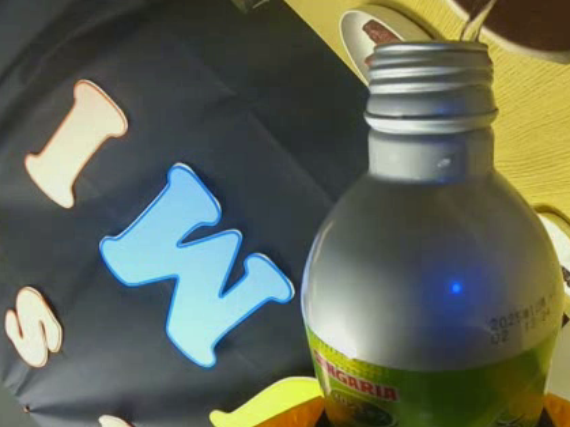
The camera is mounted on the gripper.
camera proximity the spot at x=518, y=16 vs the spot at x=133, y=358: the spot at x=518, y=16
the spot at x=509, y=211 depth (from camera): 8.5 cm
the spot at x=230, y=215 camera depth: 80.5 cm
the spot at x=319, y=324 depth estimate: 9.9 cm
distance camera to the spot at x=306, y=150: 77.2 cm
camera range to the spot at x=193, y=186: 81.8 cm
